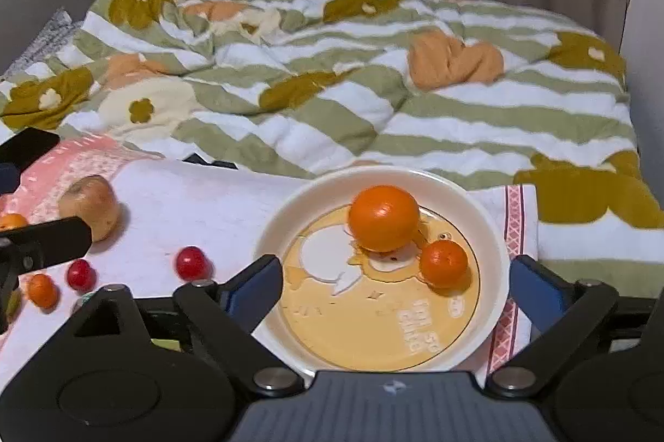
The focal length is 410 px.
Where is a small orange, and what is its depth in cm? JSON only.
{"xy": [443, 261], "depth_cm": 29.5}
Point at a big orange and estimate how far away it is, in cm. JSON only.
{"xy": [384, 217], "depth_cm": 31.3}
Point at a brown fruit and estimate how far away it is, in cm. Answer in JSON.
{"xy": [90, 208], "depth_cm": 31.9}
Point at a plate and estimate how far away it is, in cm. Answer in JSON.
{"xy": [489, 231], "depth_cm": 31.4}
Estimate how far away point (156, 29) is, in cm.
99.1
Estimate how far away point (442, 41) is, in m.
0.902
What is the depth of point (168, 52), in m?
0.959
